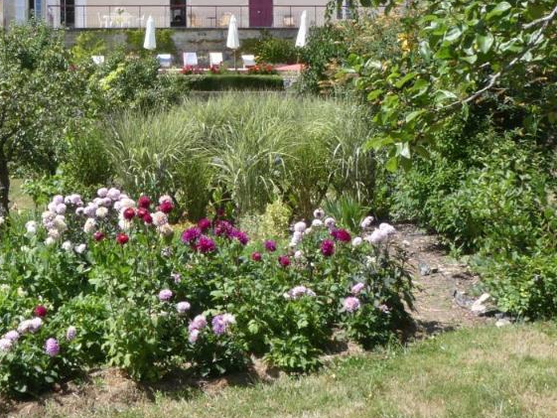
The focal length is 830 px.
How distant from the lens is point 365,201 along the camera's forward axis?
29.7ft

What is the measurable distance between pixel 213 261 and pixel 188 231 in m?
0.25

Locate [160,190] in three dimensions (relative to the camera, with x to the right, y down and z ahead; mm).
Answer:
(-1236, -200, 8582)

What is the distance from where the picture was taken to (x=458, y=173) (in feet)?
26.3

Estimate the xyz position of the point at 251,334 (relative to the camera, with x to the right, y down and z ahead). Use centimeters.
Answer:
(-16, 73, 496)

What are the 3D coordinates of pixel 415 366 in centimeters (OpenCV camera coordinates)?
(77, 89, 490)

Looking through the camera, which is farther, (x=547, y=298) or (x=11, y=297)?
(x=547, y=298)

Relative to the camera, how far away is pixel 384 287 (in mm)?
5477

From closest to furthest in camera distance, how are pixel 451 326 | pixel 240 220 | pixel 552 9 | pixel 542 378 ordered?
pixel 552 9 < pixel 542 378 < pixel 451 326 < pixel 240 220

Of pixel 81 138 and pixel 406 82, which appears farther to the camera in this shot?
pixel 81 138

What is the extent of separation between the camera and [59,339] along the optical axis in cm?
458

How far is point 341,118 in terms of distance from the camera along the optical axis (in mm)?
9298

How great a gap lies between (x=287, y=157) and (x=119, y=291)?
409 centimetres

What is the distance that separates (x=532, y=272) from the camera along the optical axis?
5.89 metres

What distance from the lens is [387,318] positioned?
545 cm

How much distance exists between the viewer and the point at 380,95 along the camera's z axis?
14.2ft

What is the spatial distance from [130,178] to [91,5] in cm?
2633

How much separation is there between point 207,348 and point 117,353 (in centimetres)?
53

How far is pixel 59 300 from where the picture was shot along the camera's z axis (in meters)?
5.20

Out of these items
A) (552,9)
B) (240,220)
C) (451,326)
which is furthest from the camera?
(240,220)

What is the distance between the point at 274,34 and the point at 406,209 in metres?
23.3

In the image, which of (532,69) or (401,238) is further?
(401,238)

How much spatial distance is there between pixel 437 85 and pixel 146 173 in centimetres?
517
